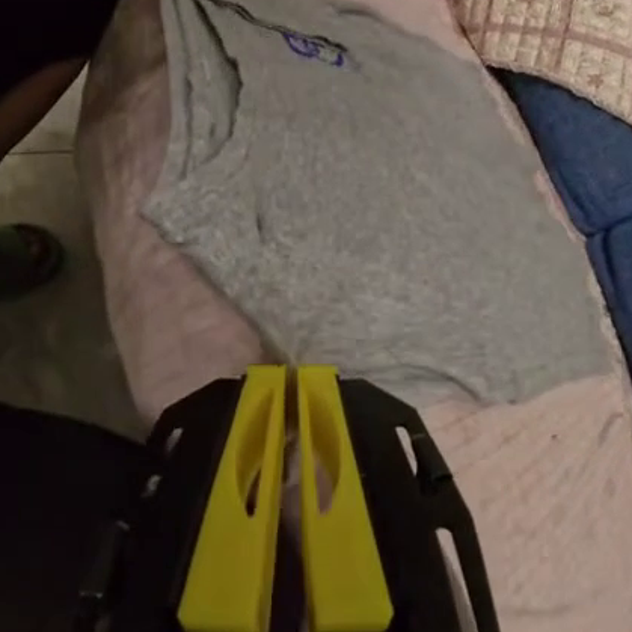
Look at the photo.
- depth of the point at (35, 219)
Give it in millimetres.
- Maybe 760 mm.
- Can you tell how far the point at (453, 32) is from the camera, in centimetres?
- Roughly 74.0 cm from the viewpoint.
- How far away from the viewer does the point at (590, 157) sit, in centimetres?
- The depth is 68.2 cm.
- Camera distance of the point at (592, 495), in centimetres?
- The camera is 44.3 cm from the point at (592, 495).
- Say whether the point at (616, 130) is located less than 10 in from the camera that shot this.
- No.
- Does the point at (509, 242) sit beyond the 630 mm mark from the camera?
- No.
